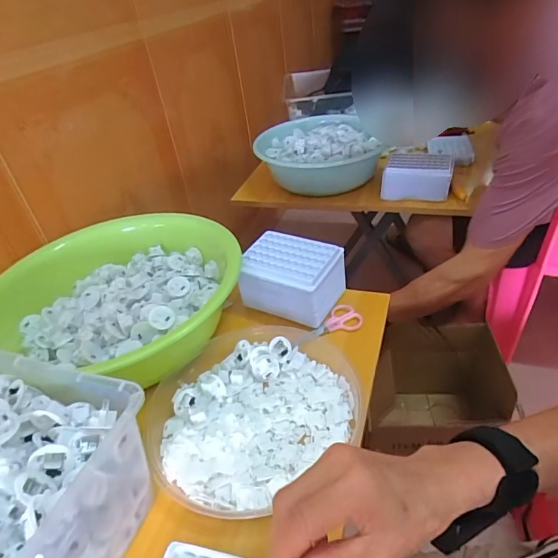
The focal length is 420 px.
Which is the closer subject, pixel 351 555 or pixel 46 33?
pixel 351 555

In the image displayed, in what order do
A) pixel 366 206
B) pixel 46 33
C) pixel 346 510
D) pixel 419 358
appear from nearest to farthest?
pixel 346 510, pixel 46 33, pixel 366 206, pixel 419 358

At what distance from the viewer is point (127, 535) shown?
0.389 meters

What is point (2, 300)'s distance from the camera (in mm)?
591

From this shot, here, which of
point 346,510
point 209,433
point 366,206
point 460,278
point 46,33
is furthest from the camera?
point 366,206

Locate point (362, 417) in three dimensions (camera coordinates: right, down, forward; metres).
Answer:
(0.091, 0.150, 0.456)

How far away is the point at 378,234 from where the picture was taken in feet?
3.573

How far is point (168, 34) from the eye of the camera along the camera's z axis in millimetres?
810

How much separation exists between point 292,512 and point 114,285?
46.8 centimetres

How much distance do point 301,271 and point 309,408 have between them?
0.175 meters

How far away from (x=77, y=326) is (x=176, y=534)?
0.971ft

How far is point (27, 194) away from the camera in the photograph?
2.432ft

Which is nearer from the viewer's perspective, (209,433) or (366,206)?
(209,433)

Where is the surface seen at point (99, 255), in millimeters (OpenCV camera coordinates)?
(-284, -38, 676)

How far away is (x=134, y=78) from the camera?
2.721 feet

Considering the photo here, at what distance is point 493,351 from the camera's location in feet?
3.040

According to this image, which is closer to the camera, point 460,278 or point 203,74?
point 460,278

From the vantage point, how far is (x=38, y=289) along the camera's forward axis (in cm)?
63.0

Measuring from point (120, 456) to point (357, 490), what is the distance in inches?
8.22

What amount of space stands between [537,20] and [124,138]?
41.94 inches

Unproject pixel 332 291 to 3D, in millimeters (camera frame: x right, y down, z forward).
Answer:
(77, 18, 608)

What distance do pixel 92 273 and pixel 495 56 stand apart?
1078 mm

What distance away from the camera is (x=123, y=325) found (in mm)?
541
